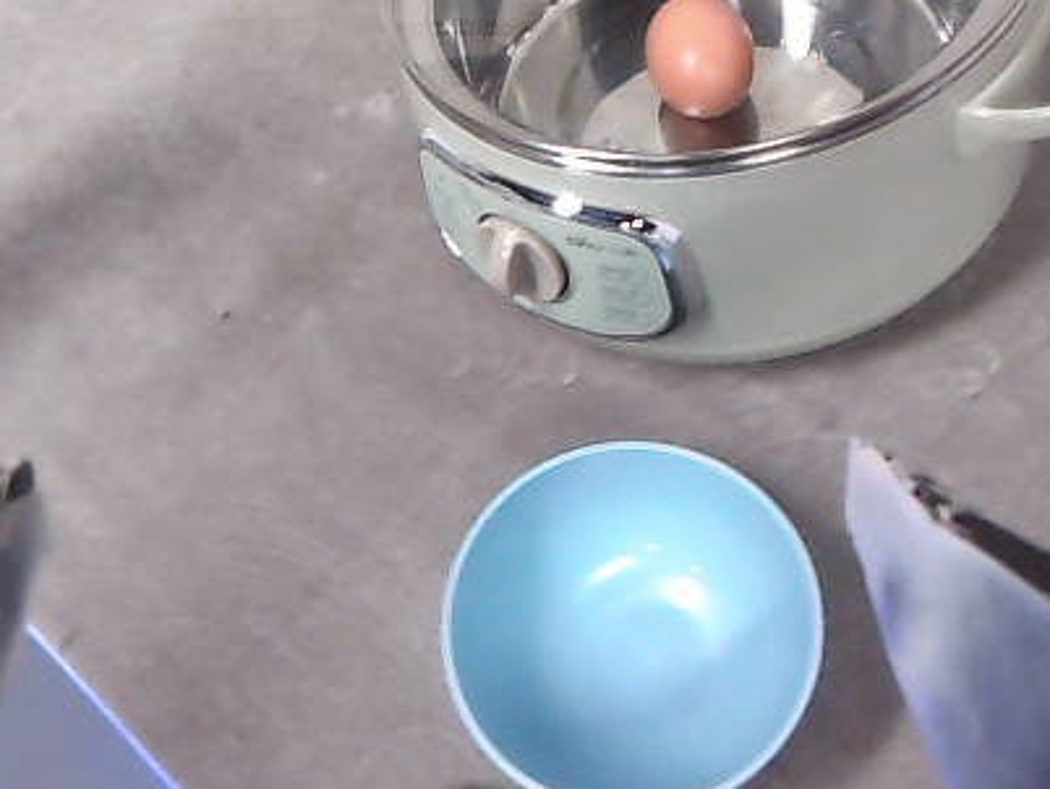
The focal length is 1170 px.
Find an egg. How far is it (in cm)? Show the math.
Pixel: (696, 45)
Opposite edges: (646, 54), (753, 54)
Size in the image = 753 − 646 = 107 px
Real size ≈ 4.2 cm
Distance from the camera = focal length × real size / size in the image = 1170 × 4.2 / 107 = 45.9 cm
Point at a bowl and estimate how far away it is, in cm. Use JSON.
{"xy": [633, 596], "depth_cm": 42.1}
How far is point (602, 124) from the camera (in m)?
0.541
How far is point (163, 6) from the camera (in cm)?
72.0
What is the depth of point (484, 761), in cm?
41.2
